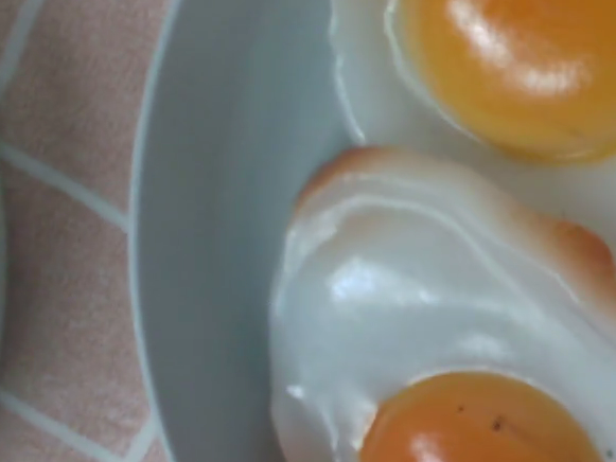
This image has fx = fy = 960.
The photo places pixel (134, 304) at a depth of 15.6 cm.
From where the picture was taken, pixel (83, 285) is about 17.0 cm away.
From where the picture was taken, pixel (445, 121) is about 12.9 cm away.
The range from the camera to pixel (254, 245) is 15.6 cm.
